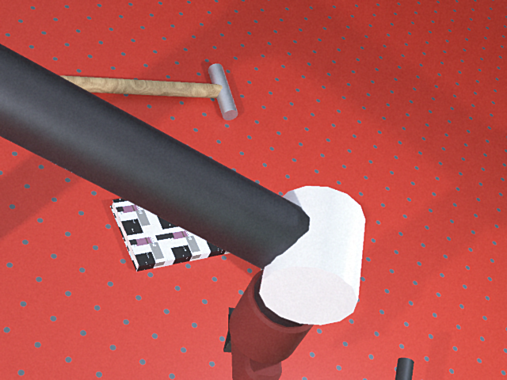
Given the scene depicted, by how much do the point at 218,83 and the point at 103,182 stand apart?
0.832m

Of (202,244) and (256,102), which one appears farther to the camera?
(256,102)

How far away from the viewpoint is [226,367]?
1.126 m

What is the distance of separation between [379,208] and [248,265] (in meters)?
0.297

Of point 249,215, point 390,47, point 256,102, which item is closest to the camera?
point 249,215

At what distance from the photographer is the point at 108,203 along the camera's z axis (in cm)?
122.4

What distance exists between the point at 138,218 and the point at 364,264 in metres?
0.378

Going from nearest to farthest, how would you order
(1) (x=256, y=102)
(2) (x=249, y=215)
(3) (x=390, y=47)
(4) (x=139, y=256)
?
(2) (x=249, y=215) < (4) (x=139, y=256) < (1) (x=256, y=102) < (3) (x=390, y=47)

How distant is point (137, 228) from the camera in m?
1.195

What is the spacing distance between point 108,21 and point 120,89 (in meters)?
0.183

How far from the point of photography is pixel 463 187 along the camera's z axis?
1.535m

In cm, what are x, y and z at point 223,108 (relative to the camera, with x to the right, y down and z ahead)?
(-5.1, -14.1, 140.8)

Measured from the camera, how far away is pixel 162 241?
3.926 feet

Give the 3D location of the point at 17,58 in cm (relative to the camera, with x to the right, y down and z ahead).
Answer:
(-17.2, -9.6, 59.8)

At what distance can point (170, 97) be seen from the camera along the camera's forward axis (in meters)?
1.405

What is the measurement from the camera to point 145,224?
3.950ft

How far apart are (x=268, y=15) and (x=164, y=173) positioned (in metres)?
1.081

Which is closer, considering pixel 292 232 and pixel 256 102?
pixel 292 232

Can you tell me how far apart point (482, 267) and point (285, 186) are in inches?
14.76

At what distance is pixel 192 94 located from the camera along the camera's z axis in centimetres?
140.8

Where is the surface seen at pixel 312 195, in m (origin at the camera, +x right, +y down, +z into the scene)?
(0.050, 0.004, 0.692)

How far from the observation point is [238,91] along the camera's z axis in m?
1.476

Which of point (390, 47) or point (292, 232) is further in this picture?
point (390, 47)
